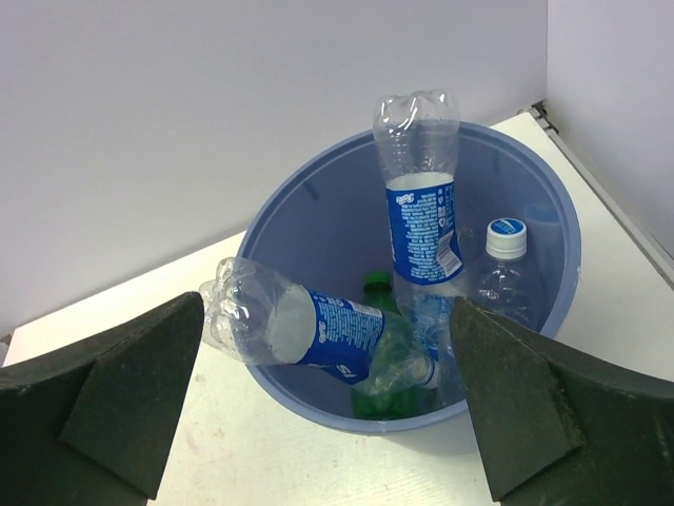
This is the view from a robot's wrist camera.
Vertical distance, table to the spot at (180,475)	0.0 in
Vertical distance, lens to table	19.6 in
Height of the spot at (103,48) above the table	14.1 in
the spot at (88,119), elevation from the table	11.6 in
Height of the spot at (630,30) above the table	7.4 in
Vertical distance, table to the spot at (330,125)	4.9 in
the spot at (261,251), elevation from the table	10.0 in
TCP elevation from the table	14.8 in
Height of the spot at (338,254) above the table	7.0 in
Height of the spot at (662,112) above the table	5.1 in
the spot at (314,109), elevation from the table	6.3 in
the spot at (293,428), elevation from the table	0.0 in
